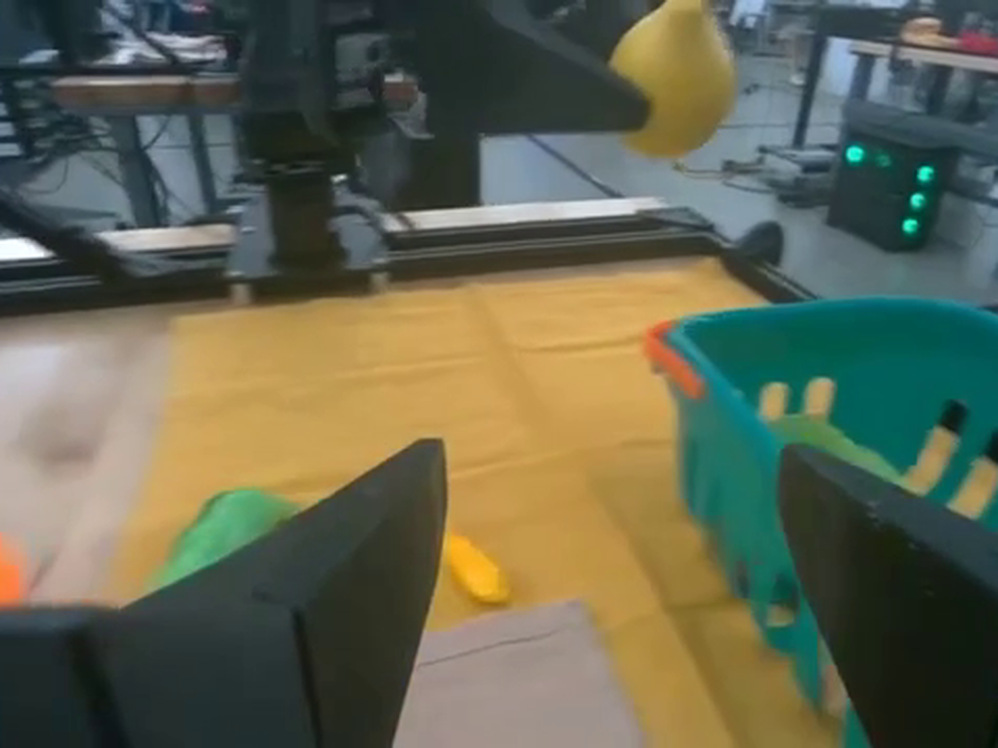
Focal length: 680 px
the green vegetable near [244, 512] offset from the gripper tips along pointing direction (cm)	16
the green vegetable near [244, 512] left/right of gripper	left
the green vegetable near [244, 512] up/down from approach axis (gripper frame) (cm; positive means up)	-11
